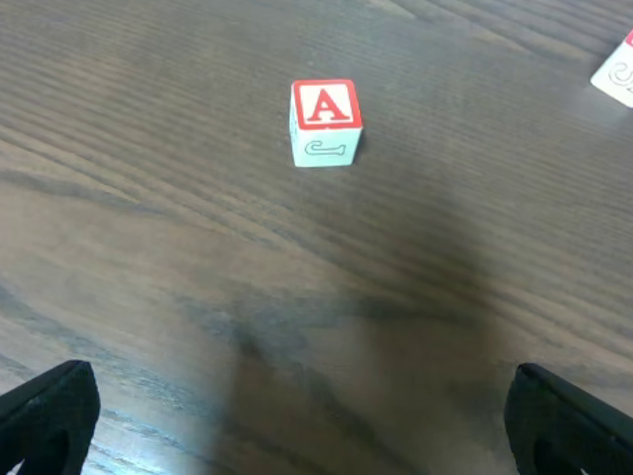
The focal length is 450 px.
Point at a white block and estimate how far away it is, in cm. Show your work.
Location: (324, 104)
Edges: (324, 81), (327, 166)
Size in the image = sqrt((327 - 324)^2 + (166 - 81)^2) = 85 px
Physical size ≈ 4.0 cm
Depth = focal length * physical size / size in the image = 450 * 4.0 / 85 = 21.2 cm
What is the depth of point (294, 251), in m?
0.207
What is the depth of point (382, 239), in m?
0.212
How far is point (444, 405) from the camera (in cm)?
18.2
